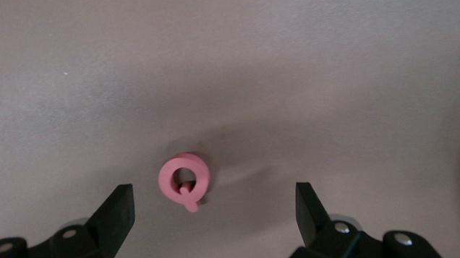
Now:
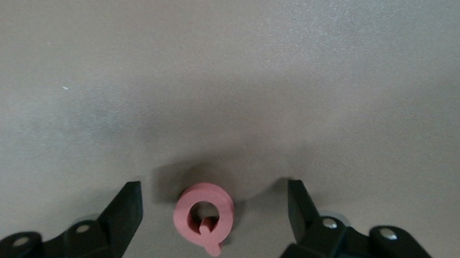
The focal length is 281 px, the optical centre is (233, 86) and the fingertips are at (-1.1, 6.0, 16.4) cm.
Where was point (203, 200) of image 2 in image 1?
[184, 166]
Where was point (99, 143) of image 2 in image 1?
[96, 120]
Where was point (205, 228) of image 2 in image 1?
[184, 189]
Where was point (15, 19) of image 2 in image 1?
[20, 13]
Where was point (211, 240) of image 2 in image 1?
[190, 199]
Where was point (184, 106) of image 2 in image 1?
[167, 89]
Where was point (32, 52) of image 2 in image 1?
[35, 42]
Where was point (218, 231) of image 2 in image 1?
[195, 192]
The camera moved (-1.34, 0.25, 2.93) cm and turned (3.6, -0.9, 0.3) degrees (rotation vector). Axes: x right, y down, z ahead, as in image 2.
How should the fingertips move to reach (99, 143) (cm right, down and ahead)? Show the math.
Match in image 1: (96, 120)
Lens distortion: small
Without the rotation = (96, 120) rotated by (-3.6, 0.9, -0.3) degrees = (100, 138)
Shift in y = 138 - 143 = -5 px, too small to triangulate
Depth by eye: about 16.1 cm
Right of the camera = (x - centre x) * depth / focal length = (99 - 233) * 16.1 / 281 = -7.7 cm
Down from the camera = (y - centre y) * depth / focal length = (143 - 86) * 16.1 / 281 = 3.3 cm
From the fingertips = (right, down, depth) - fingertips = (-7.7, 3.3, 16.1) - (-1.1, 6.0, 16.4) = (-6.6, -2.7, -0.3) cm
Between the fingers? no
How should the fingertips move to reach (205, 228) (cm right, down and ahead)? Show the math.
Match in image 1: (184, 189)
Lens distortion: small
Without the rotation = (184, 189) rotated by (-3.6, 0.9, -0.3) degrees = (188, 209)
Shift in y = 209 - 228 = -19 px
Pixels from centre = 209 - 86 = 123 px
Depth = (focal length * move down - pixels from centre * move ahead) / shift = (281 * 0.25 - 123 * 2.93) / (-19) = (70.25 - 360.39) / (-19) = -290.14 / (-19) = 15.3 cm
Right of the camera = (x - centre x) * depth / focal length = (205 - 233) * 15.3 / 281 = -1.5 cm
Down from the camera = (y - centre y) * depth / focal length = (228 - 86) * 15.3 / 281 = 7.7 cm
From the fingertips = (right, down, depth) - fingertips = (-1.5, 7.7, 15.3) - (-1.1, 6.0, 16.4) = (-0.4, 1.7, -1.1) cm
Between the fingers? maybe
